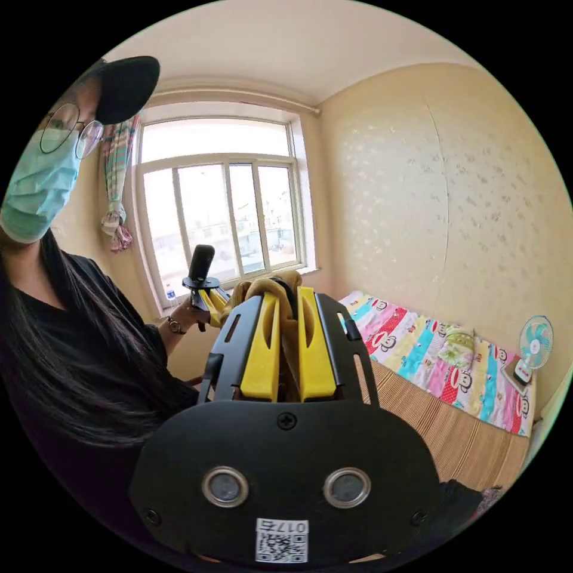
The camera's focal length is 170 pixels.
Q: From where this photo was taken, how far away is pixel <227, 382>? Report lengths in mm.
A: 61 millimeters.
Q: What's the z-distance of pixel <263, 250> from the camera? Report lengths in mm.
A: 1764 millimeters.
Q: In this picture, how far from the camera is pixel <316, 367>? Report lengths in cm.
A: 6.8 centimeters.
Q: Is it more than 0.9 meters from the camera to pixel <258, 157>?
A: Yes.
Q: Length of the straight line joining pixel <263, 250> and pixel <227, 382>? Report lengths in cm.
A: 178.5 centimeters.
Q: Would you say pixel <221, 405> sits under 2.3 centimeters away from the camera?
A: No.
